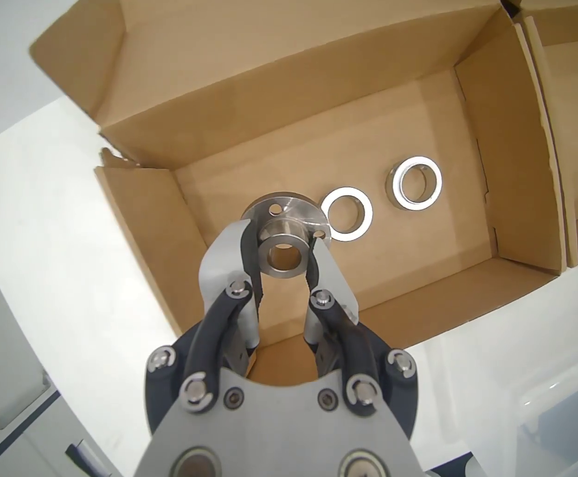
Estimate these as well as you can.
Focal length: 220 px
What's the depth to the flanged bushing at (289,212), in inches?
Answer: Around 5.0 inches
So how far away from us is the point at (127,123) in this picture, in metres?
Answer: Around 0.143 metres
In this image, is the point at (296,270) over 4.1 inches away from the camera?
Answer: Yes
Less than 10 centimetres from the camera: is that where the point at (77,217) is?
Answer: No
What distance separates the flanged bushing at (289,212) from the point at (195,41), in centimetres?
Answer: Around 17.0 centimetres
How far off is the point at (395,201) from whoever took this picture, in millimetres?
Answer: Around 215 millimetres
